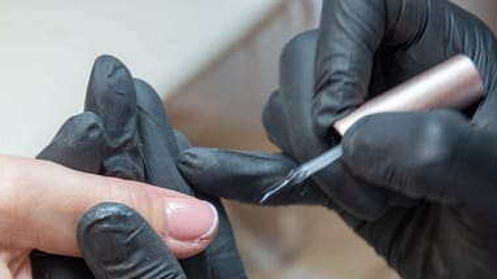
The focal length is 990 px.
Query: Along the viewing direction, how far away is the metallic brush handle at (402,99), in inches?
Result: 10.0 inches.
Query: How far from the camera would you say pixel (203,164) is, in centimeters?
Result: 26.6 centimeters.
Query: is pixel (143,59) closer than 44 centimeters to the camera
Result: Yep.
